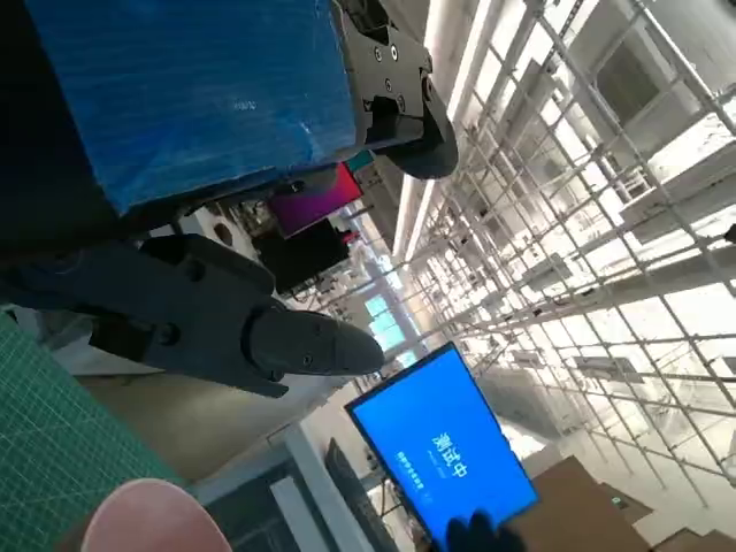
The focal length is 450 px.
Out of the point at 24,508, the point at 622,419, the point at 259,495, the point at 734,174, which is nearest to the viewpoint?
the point at 24,508

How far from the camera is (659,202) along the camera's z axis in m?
2.92

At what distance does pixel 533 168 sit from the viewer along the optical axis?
4086 millimetres

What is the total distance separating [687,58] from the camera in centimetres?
224.4

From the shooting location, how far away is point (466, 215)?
5735mm

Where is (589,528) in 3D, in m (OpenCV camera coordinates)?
(1.576, 1.764, 3.156)

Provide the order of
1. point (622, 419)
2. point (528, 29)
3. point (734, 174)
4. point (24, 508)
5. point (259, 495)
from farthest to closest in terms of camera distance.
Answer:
point (622, 419) > point (528, 29) > point (734, 174) > point (259, 495) > point (24, 508)

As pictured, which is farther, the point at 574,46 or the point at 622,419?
the point at 622,419

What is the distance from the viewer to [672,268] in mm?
3041

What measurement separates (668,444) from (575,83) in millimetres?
3174

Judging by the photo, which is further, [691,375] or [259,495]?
[691,375]

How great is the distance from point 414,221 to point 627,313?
2.47 metres

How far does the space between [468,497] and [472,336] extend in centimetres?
473.9

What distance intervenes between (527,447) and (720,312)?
254.7 centimetres

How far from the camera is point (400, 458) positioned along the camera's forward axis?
3.727ft

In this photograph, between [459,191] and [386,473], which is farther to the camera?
[459,191]

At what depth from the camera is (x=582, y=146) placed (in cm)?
333.7

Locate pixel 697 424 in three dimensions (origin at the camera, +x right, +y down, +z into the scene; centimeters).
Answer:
(262.9, 115.9, 354.4)

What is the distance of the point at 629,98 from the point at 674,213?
0.77 meters

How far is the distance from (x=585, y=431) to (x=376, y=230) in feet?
10.54

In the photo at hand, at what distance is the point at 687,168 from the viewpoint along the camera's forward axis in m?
2.60

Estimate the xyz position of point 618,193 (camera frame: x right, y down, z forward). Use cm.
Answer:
(181.6, -61.5, 323.1)

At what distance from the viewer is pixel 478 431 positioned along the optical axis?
3.846 feet
